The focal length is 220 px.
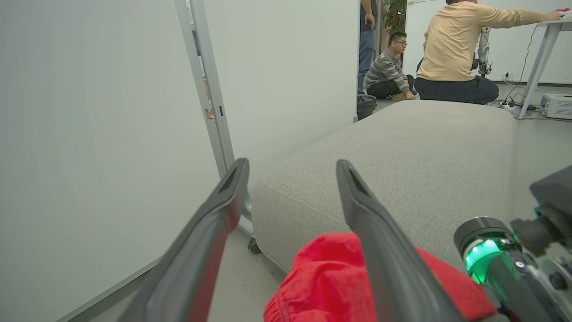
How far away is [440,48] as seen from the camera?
5.176 ft

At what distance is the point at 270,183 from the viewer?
583mm

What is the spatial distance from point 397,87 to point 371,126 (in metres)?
2.126

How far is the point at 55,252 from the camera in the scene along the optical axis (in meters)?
0.503

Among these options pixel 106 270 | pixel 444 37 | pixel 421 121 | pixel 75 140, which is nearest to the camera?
pixel 75 140

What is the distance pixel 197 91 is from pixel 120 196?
372 millimetres

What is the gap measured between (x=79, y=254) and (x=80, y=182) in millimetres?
195

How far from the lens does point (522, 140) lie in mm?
1450

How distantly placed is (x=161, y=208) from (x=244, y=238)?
1.066 feet

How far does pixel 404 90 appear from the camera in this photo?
8.110ft

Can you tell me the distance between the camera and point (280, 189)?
54.8cm

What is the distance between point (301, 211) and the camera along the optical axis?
483mm

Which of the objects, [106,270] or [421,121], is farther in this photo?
[421,121]

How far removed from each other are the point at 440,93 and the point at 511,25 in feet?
2.017

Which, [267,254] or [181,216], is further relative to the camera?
[181,216]

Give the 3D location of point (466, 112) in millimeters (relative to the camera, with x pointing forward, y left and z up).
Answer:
(883, -744, 179)

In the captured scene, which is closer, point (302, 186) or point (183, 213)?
point (302, 186)

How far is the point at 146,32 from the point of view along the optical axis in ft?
1.810

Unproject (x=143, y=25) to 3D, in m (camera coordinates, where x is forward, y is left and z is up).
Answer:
(0.543, 0.366, 0.332)

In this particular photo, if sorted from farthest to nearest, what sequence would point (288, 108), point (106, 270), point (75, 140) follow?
point (288, 108) → point (106, 270) → point (75, 140)

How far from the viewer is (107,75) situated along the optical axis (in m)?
0.513

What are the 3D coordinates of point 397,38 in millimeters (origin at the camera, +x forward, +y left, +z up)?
(2286, -1182, 1243)

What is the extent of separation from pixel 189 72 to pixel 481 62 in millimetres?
2815
